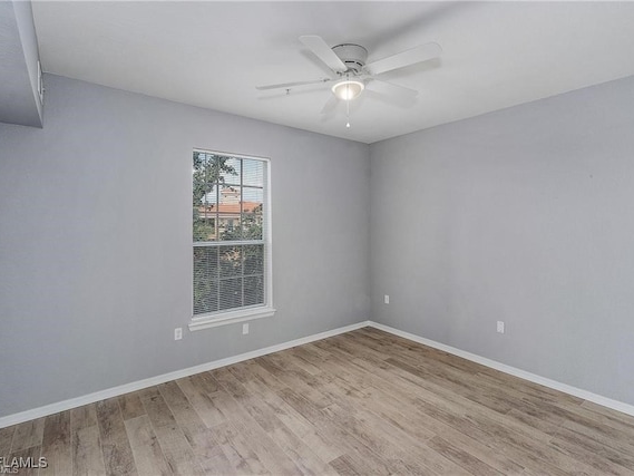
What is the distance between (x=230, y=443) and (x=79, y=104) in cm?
288

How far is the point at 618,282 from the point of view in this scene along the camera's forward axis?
259 centimetres

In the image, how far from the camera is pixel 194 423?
2500 millimetres

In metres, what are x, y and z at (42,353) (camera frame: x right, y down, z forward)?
(-2.12, 0.90, 2.61)

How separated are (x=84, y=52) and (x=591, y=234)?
4160 millimetres

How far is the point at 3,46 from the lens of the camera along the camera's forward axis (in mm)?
1502

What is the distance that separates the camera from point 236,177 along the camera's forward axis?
145 inches

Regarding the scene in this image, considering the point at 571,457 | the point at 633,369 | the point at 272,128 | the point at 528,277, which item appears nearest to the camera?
the point at 571,457

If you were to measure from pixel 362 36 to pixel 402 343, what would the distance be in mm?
3384

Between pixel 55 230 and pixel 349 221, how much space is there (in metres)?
3.19

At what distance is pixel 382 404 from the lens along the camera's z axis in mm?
2735

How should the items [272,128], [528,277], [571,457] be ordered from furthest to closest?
[272,128] > [528,277] > [571,457]

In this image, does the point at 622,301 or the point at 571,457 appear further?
the point at 622,301

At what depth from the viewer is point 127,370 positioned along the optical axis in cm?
295

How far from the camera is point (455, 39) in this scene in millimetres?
2075

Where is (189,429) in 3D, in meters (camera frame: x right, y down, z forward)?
(-0.92, 1.40, 2.42)

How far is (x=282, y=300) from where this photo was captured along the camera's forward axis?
12.9 ft

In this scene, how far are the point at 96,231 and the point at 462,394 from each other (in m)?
3.46

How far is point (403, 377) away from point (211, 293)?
215 cm

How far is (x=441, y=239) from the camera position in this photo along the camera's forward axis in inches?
153

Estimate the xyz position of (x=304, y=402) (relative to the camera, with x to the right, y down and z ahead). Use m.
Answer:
(-0.10, 1.39, 2.77)

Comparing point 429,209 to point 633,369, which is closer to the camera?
point 633,369
